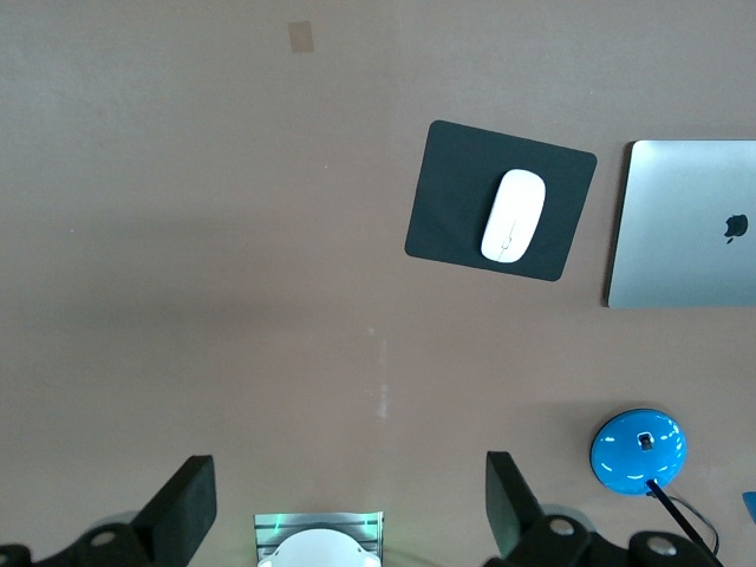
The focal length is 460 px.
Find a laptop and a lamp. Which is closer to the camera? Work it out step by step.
Laptop: pixel (685, 225), depth ≈ 57.4 cm
Lamp: pixel (639, 453), depth ≈ 66.0 cm
Depths: 57.4 < 66.0
Closer to the camera: laptop
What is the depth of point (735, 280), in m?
0.60
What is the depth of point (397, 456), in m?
0.67
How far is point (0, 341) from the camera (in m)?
0.58
